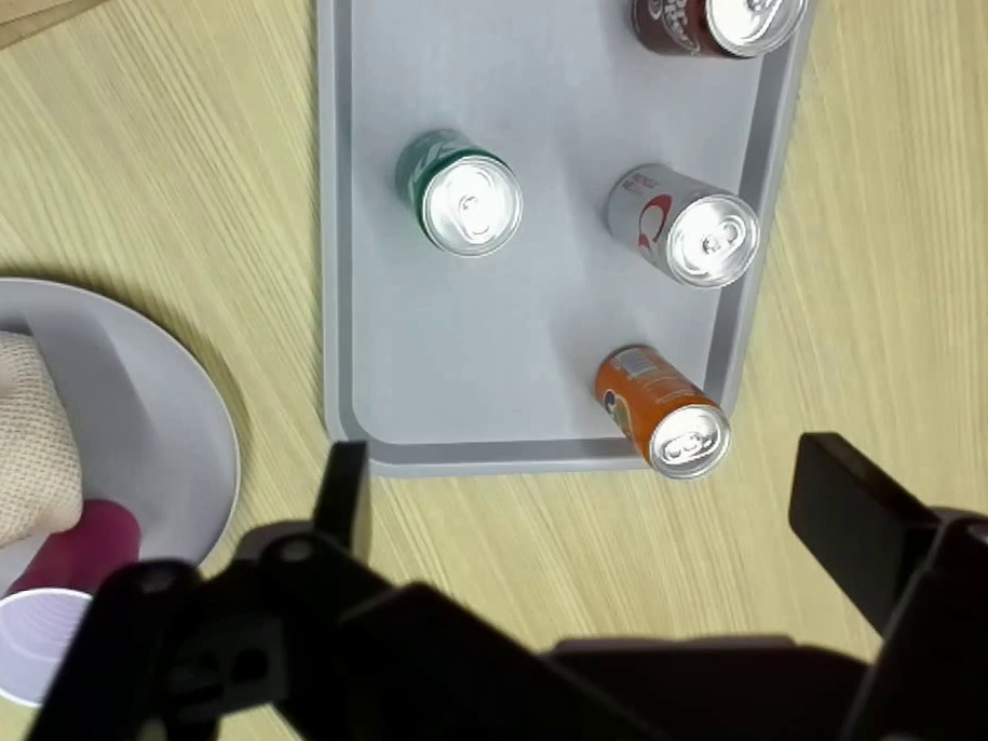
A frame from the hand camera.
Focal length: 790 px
Question: Which way along the image's horizontal axis does the silver Coke can at (643, 211) need to go to meet the round grey plate at (173, 432)? Reply with left or right.
Answer: Left.

Question: To put the round grey plate at (173, 432) where the grey tray at (491, 356) is, should it go right or left in the photo?
Answer: Right.

Question: The silver Coke can at (643, 211) won't move. To reach it, does the orange can at (653, 404) go up or down in the image?
Answer: Up.

Question: Is the grey tray at (491, 356) down or up from the silver Coke can at (643, 211), going by the image?
Answer: Down.

Question: Which way sideways should the orange can at (653, 404) move so that it sits halfway across the photo horizontally?
Answer: Left.

